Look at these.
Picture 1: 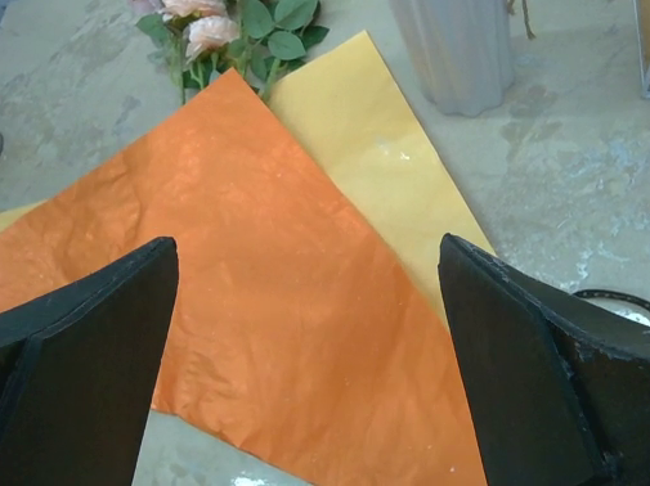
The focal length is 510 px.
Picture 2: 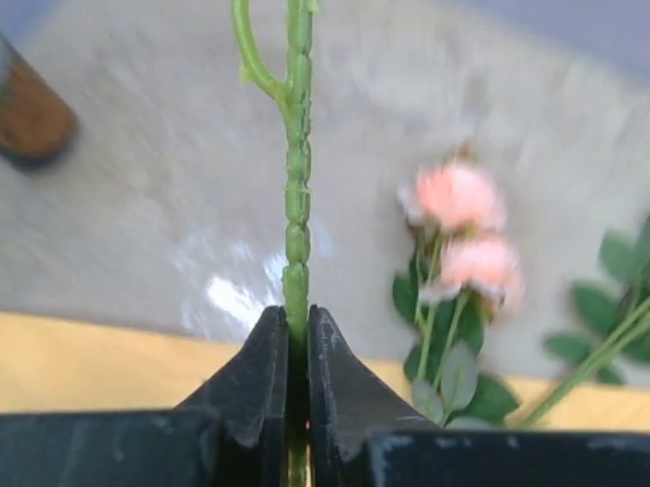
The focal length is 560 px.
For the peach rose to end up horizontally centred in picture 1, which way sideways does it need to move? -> right
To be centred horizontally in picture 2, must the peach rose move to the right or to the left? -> left
